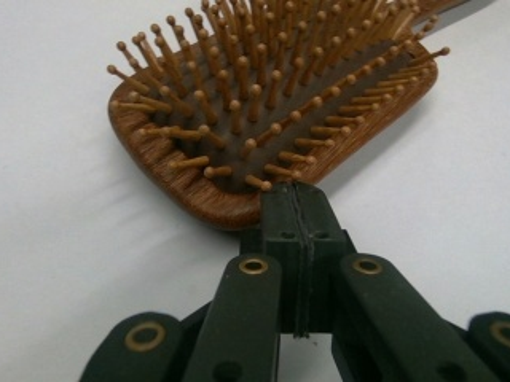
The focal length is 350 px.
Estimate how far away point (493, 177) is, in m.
0.14
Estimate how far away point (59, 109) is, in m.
0.15
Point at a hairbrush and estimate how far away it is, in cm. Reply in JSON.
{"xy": [247, 107], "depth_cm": 11.0}
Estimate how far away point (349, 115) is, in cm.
11.4
